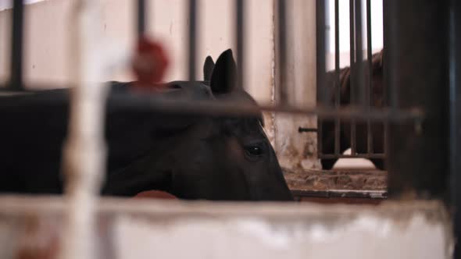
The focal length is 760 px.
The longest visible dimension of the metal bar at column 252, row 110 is 0.8 m.
